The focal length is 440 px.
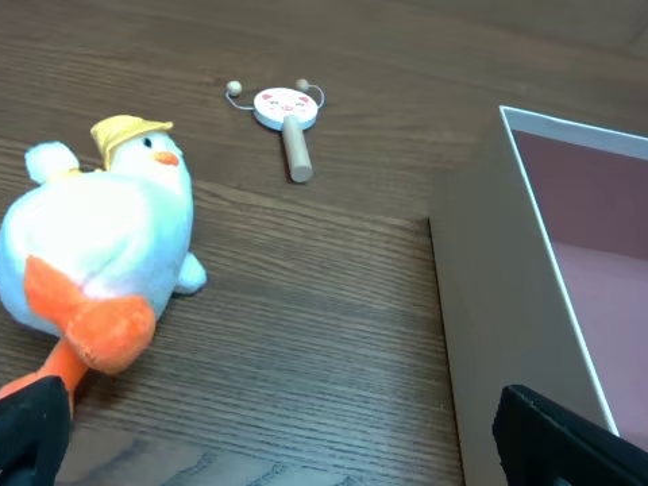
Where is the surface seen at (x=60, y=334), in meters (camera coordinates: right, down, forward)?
(-0.101, 0.035, 0.159)

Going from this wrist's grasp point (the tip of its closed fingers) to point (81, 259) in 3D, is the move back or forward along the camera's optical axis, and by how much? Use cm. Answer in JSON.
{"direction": "forward", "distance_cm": 6.1}

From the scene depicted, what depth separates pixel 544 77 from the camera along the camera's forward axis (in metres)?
0.490

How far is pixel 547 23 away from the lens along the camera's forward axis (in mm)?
562

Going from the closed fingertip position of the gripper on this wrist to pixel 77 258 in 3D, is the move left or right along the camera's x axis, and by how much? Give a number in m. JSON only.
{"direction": "left", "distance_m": 0.083}

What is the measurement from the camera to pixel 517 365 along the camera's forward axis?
0.192 m

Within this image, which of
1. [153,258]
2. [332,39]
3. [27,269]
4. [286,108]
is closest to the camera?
[27,269]

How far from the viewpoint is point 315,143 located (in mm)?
336

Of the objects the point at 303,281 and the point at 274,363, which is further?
the point at 303,281

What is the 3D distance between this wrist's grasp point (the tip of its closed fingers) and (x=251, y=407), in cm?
12.1

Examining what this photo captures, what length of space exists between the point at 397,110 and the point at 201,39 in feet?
0.619

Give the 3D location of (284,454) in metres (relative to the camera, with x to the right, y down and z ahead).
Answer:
(-0.018, 0.095, 0.196)

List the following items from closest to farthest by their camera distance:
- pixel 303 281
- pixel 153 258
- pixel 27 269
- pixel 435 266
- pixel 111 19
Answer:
pixel 27 269 < pixel 153 258 < pixel 303 281 < pixel 435 266 < pixel 111 19

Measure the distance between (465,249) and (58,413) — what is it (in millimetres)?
219

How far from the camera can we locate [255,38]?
0.414m

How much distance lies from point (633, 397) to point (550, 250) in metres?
0.136

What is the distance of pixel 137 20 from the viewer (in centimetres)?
38.7

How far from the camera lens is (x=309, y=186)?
305 millimetres

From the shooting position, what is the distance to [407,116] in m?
0.385

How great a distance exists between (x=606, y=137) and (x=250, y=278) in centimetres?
21.8

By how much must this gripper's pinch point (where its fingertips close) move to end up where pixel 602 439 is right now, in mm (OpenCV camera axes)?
(53, -3, -22)

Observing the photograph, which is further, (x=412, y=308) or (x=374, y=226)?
(x=374, y=226)

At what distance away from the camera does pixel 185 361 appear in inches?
8.28

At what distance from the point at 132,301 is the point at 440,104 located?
339mm

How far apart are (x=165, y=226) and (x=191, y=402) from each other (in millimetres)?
84

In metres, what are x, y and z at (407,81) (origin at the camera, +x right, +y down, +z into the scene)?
(0.078, -0.153, 0.423)

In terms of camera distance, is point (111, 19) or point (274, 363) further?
point (111, 19)
